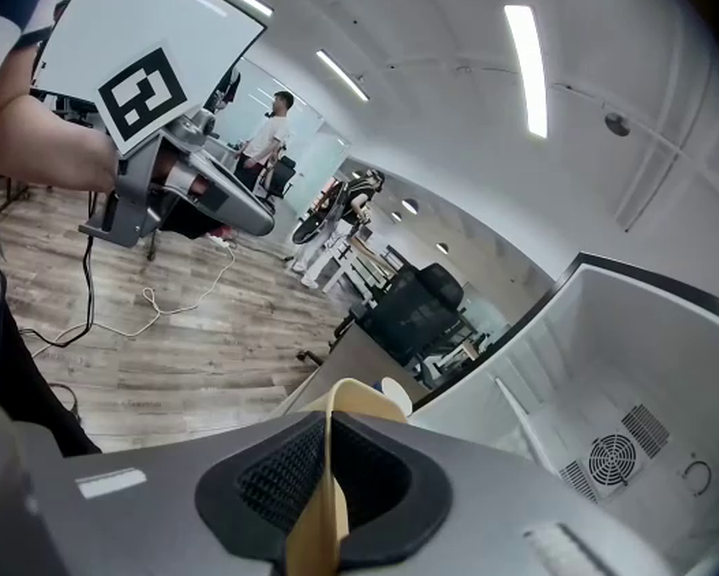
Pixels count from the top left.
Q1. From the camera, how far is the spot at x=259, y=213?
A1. The distance from the camera to the spot at x=259, y=213 is 6.9 inches.

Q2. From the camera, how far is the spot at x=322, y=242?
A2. The distance from the camera to the spot at x=322, y=242 is 98.3 inches.

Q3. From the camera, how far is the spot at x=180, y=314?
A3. The distance from the camera to the spot at x=180, y=314 is 37.1 inches.

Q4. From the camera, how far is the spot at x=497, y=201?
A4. The distance from the camera to the spot at x=497, y=201 is 101.1 inches.

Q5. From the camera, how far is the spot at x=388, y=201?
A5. The distance from the camera to the spot at x=388, y=201 is 190.6 inches.

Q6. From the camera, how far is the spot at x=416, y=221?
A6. The distance from the camera to the spot at x=416, y=221 is 179.7 inches.

